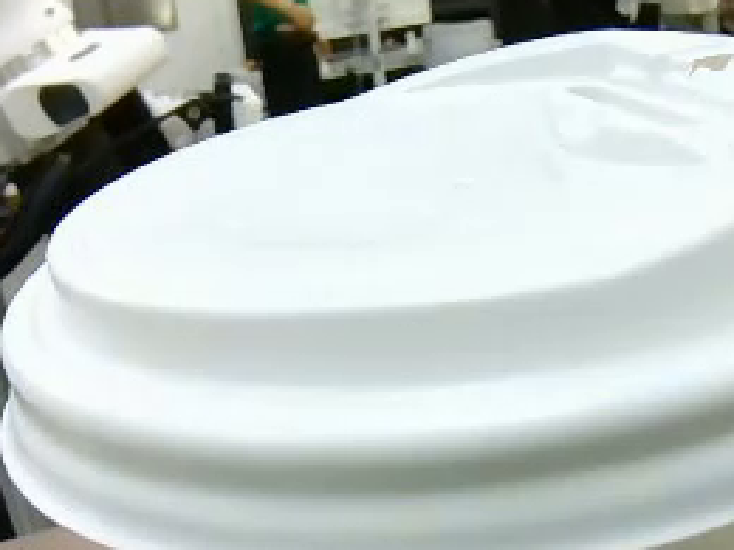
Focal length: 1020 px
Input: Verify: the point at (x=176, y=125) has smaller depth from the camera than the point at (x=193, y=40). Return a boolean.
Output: true
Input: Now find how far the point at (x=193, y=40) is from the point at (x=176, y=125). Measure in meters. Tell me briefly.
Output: 6.0 m or so.
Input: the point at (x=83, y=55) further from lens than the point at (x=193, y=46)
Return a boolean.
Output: false
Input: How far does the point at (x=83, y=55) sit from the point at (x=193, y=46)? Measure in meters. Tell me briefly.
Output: 6.0 m
